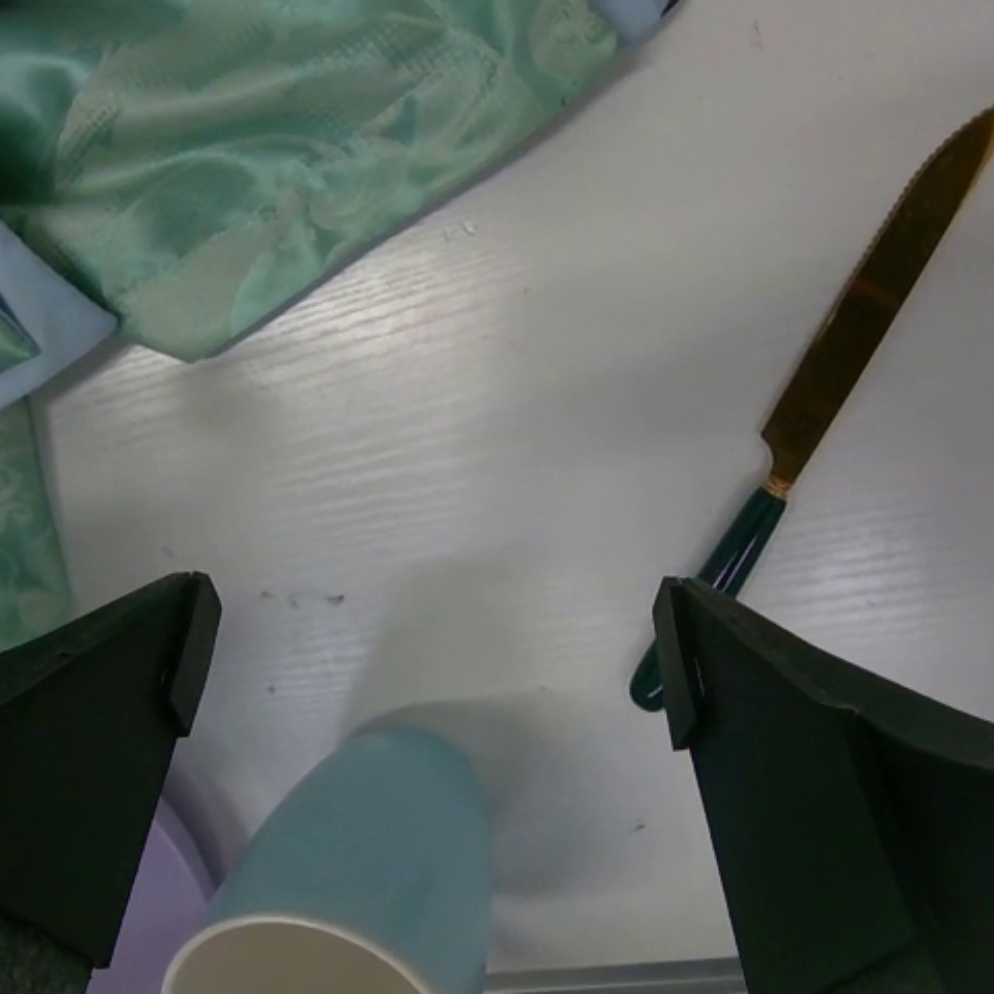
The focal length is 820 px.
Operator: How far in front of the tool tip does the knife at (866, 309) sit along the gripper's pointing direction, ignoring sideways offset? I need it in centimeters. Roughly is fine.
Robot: The gripper's remaining advance to be level with the knife at (866, 309) is 10 centimeters.
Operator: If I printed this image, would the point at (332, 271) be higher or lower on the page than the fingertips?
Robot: In the image, the point at (332, 271) appears higher than the fingertips.
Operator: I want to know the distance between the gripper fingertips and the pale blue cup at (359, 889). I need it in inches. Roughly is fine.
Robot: From the end effector fingertips to the pale blue cup at (359, 889) it is 4 inches.
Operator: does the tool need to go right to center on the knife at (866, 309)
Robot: yes
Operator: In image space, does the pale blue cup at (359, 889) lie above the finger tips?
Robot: No.
